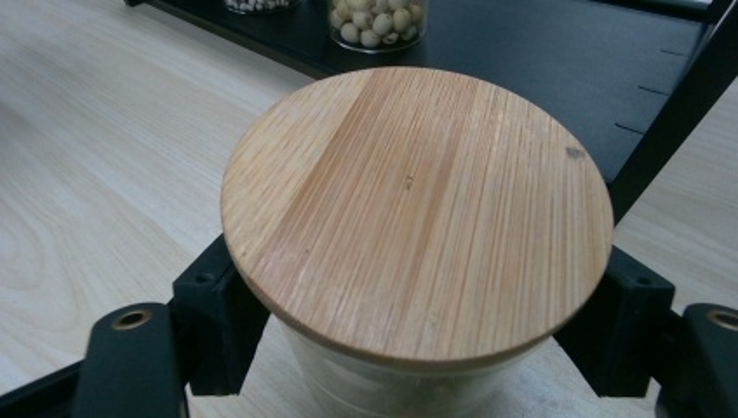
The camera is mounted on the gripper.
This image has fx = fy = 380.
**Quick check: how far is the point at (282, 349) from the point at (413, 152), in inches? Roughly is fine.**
4

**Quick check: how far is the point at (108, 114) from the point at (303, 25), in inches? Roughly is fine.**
6

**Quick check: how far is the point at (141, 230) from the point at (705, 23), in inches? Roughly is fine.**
17

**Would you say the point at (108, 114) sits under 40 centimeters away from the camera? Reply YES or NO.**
YES

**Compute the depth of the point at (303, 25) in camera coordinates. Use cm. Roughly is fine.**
32

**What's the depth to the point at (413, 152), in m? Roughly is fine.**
0.08

